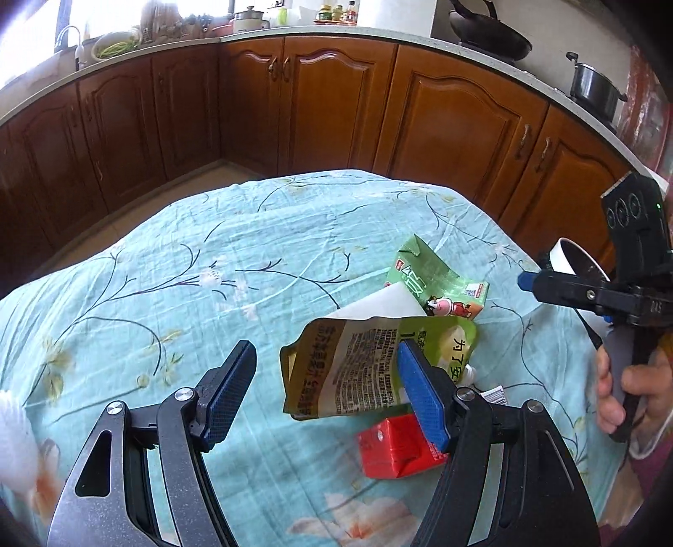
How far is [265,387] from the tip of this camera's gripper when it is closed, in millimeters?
58

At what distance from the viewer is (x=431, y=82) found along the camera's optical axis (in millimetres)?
531

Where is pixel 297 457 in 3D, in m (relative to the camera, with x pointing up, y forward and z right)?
(-0.107, 0.125, -0.015)

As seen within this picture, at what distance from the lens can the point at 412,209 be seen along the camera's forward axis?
1.049 ft

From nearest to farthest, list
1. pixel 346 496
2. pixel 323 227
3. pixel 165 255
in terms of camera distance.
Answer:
pixel 346 496
pixel 165 255
pixel 323 227

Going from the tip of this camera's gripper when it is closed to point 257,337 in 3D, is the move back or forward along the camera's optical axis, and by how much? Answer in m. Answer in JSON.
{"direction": "forward", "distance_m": 0.047}

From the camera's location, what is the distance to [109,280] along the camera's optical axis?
0.616 ft

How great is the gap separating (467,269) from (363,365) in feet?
0.652

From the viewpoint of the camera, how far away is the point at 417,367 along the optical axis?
0.305ft

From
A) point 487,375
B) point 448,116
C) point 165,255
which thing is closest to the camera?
point 487,375

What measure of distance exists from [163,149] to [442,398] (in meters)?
1.383

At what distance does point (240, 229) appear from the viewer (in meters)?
0.253

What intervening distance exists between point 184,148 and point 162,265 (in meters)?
1.210

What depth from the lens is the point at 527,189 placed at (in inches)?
21.21

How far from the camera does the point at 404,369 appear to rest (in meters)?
0.105

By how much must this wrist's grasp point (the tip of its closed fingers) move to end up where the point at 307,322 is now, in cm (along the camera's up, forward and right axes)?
(0.1, 6.1, -1.2)

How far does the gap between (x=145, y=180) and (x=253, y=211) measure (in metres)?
1.057

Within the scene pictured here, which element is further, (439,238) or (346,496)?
(439,238)

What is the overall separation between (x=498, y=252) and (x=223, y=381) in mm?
338

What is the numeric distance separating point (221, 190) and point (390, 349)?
395 mm

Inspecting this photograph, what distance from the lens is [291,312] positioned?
0.643ft

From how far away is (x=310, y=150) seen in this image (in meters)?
0.946

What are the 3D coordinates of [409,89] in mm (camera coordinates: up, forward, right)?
(547, 585, 252)

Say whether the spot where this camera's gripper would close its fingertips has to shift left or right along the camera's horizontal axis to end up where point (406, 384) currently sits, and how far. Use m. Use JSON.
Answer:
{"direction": "right", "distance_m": 0.036}

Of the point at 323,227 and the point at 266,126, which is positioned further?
the point at 266,126

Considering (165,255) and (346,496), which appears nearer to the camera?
(346,496)

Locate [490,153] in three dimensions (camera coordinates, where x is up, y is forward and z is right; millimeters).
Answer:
(344, 556, 466)
